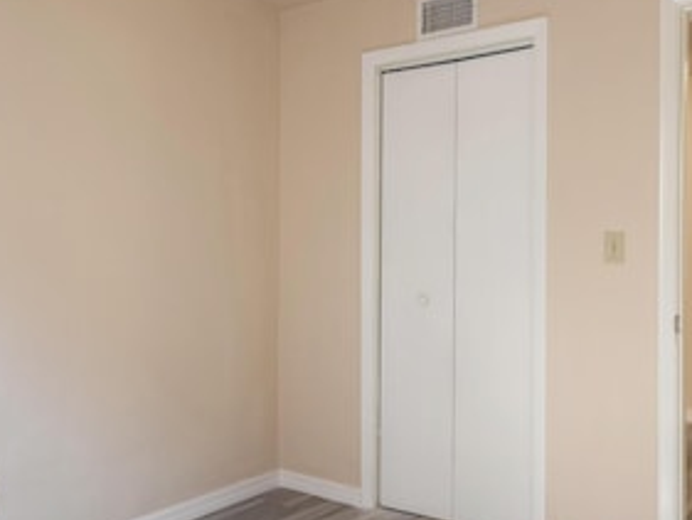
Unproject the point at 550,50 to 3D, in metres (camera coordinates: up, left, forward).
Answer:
(0.87, -0.85, 2.93)

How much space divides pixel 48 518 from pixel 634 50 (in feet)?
9.56

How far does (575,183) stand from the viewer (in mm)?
2876

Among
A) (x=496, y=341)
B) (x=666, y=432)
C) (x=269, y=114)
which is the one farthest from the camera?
(x=269, y=114)

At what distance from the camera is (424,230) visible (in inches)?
134

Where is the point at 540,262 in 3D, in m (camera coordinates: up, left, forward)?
(-0.01, -0.82, 2.98)

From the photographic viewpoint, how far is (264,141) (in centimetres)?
377

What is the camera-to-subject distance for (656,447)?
268cm

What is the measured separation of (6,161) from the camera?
2.67 meters

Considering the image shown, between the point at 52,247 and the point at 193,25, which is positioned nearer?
the point at 52,247

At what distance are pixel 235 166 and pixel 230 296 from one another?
658 millimetres

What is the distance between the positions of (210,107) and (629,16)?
6.28ft

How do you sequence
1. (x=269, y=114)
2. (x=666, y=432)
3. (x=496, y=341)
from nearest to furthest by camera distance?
1. (x=666, y=432)
2. (x=496, y=341)
3. (x=269, y=114)

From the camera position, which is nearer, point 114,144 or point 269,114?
point 114,144

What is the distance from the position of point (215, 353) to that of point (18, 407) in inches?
39.3

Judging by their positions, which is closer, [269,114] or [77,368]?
[77,368]

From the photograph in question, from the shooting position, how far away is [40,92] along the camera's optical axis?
9.08ft

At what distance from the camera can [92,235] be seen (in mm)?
2960

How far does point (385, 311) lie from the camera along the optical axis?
355cm

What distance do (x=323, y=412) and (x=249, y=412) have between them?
38 centimetres

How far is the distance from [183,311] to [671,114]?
2.25m

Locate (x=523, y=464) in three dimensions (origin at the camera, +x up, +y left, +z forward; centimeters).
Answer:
(-90, -78, 312)

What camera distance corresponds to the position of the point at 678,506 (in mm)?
2674
